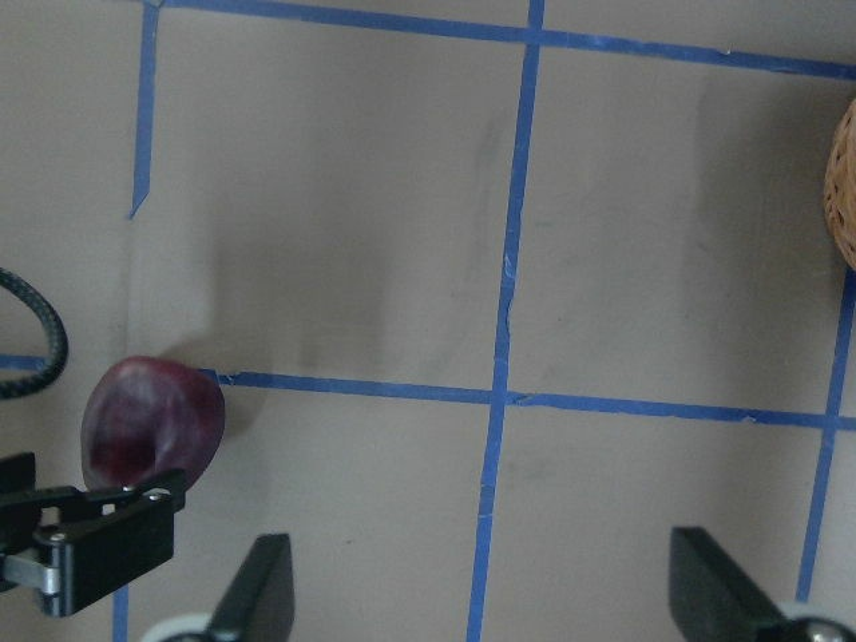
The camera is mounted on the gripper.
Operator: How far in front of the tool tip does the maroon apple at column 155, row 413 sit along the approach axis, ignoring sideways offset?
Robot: 20.1 cm
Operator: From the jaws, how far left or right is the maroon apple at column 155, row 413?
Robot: left 17.3 cm
